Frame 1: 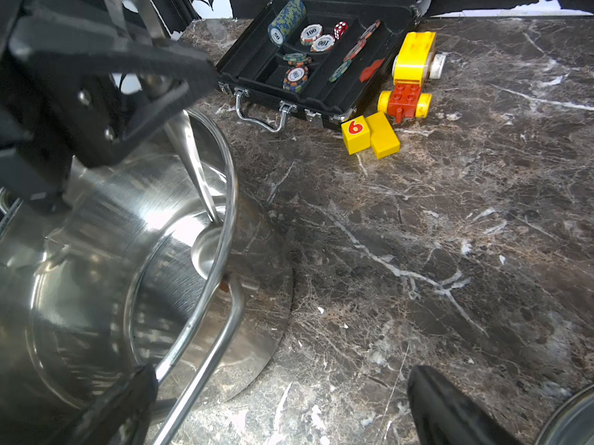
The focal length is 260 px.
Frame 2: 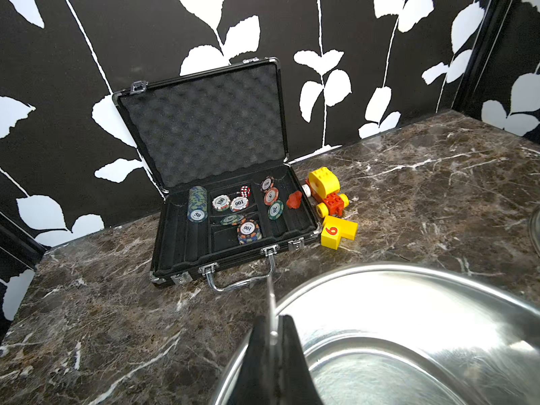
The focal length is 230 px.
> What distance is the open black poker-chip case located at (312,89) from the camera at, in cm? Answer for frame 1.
39.7 centimeters
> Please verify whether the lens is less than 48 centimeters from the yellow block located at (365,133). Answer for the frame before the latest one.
Yes
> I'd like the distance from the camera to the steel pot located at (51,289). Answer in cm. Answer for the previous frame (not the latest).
25.8 centimeters
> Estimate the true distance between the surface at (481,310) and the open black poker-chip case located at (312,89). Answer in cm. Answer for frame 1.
33.4 centimeters
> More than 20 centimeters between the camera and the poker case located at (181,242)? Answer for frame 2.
Yes
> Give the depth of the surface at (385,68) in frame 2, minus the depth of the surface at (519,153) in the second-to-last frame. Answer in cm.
24.7 centimeters
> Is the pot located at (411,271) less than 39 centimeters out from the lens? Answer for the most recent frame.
Yes
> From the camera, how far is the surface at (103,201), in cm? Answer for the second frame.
51.8 centimeters
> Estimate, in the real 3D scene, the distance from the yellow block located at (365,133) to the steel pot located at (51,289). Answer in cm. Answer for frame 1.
39.6 centimeters
